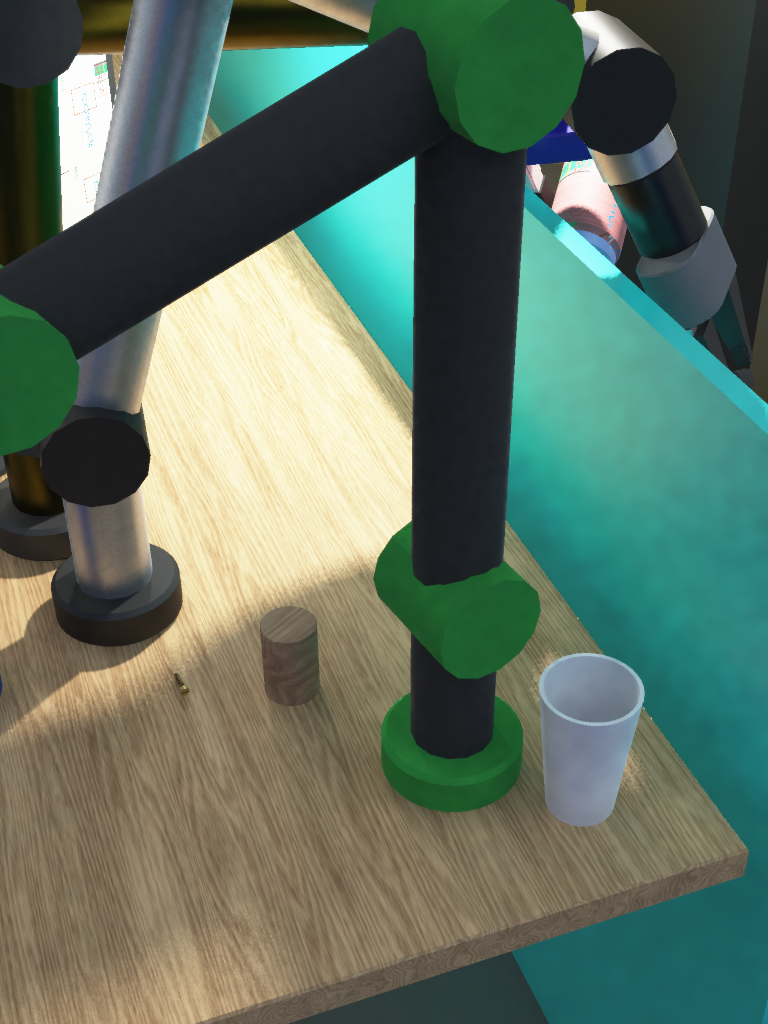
Q: Give an estimate of the overall length of the cylinder. [inches] Round it.
A: ~3 in
Q: Hey, how wide's the cup? [inches] Round it.
A: ~2 in
Q: Along its longest axis, how long is the cup? [inches] Round it.
A: ~5 in
Q: Check whether the cylinder measures more than 4 in from side to side. (Y/N)
A: N
